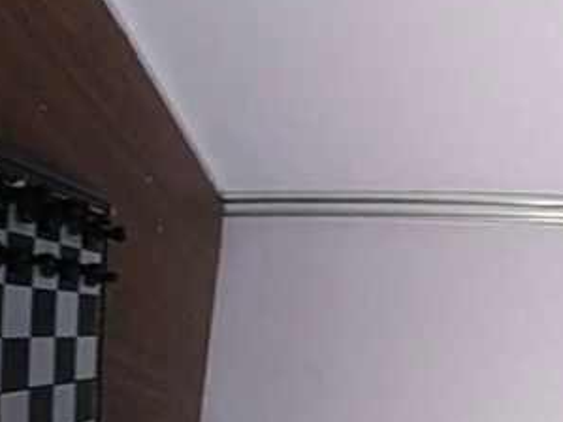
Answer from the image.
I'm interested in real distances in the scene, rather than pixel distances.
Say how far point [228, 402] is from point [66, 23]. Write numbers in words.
fifty-six centimetres
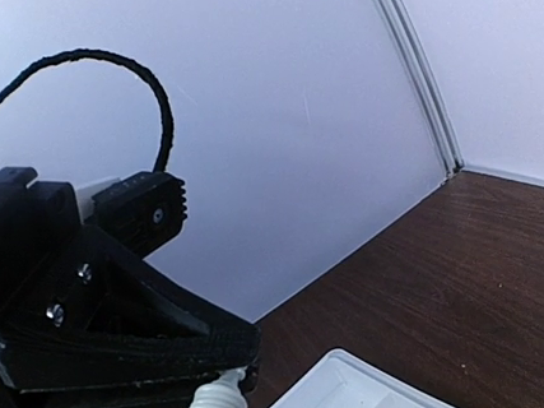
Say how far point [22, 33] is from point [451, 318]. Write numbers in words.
fifty-nine centimetres
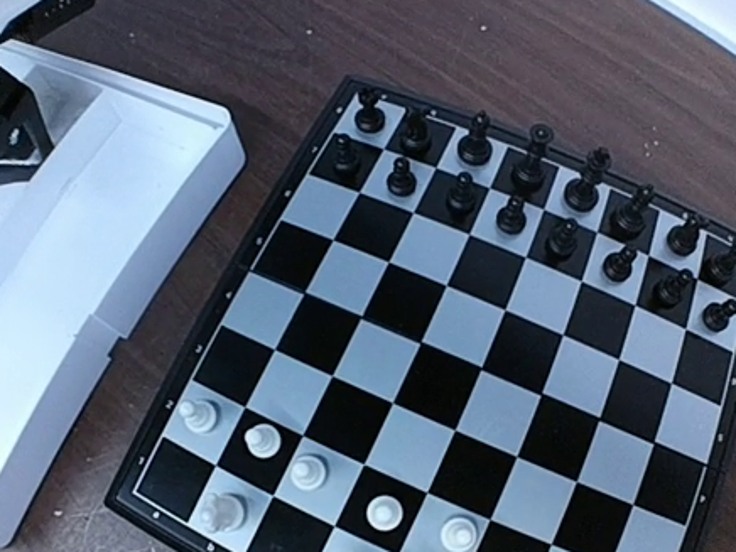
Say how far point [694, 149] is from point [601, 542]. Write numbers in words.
twenty-six centimetres
